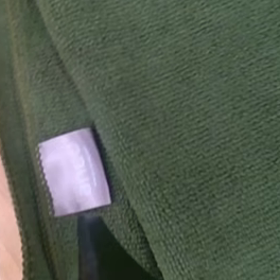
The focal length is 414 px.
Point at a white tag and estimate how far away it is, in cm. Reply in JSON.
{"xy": [73, 173], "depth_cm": 16.0}
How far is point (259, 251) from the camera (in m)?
0.149
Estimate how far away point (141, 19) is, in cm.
16.8
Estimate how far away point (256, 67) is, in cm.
16.2
